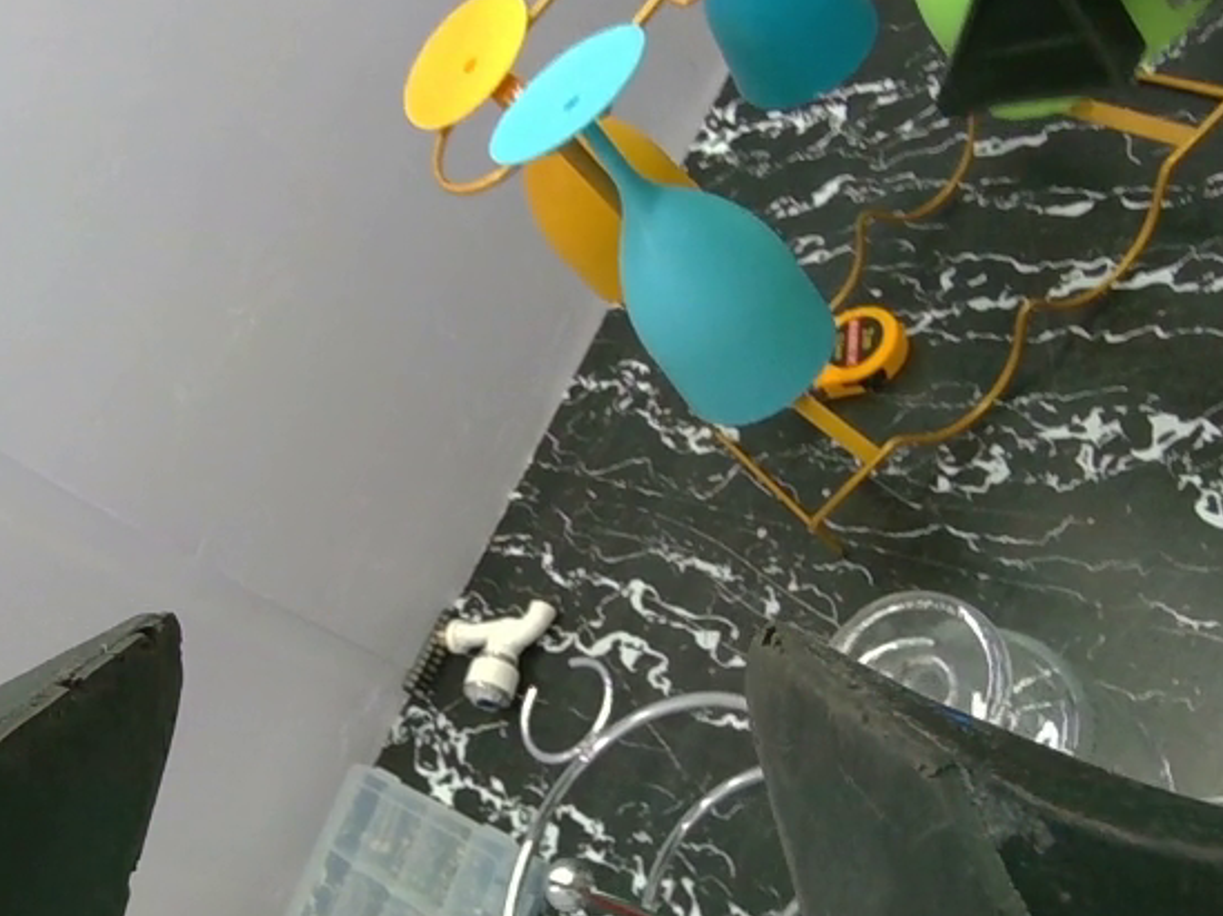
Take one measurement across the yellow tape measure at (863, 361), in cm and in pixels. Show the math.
True span ~ 6.0 cm
Opposite edges: (852, 396), (880, 309)
Span in the image = sqrt((880 - 852)**2 + (396 - 309)**2) = 91 px
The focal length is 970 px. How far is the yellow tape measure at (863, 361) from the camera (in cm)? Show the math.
Distance from the camera = focal length * true span / span in the image = 970 * 6.0 / 91 = 64.0 cm
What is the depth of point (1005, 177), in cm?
63.3
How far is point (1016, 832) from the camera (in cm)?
7.6
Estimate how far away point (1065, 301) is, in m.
0.566
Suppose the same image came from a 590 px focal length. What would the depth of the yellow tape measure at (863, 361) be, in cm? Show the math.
Distance from the camera = focal length * true span / span in the image = 590 * 6.0 / 91 = 38.9 cm
